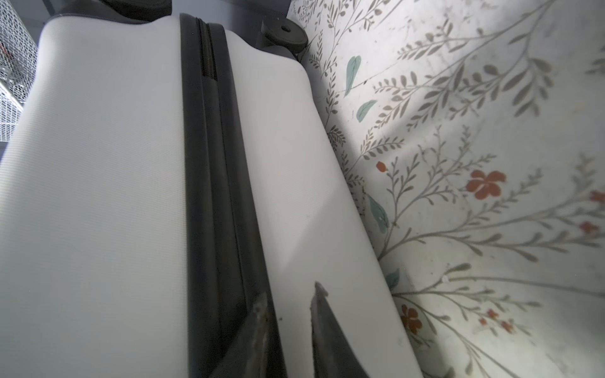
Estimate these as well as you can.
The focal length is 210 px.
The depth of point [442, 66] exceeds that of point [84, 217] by 0.032 m.
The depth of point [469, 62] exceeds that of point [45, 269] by 0.028 m.
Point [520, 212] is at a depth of 0.090 m.
